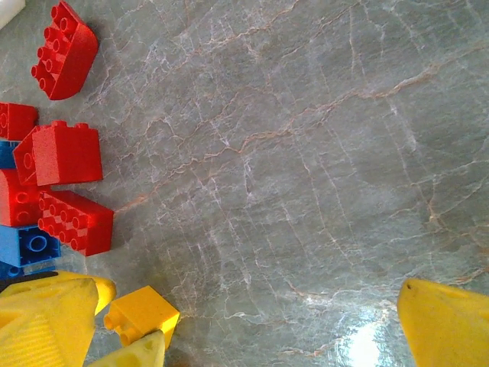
[request] Which is farther from the fingertips of the gripper in this image, the yellow lego at (141, 313) or the red lego at (17, 118)?
[reply] the red lego
[request] If the yellow lego at (141, 313) were picked up and set down at the blue brick at (26, 246), which way would it have moved across the image: left or right?
[reply] left
[request] From the camera's view, to reach the yellow lego at (141, 313), which way must the red block at (66, 56) travel horizontally?
[reply] right
[request] From the blue brick at (26, 246), is the red lego at (17, 118) down or up in the frame?
[reply] up
[request] To bring the red lego at (17, 118) over to the red block at (66, 56), does the robot need to move it down or up in the image?
[reply] up
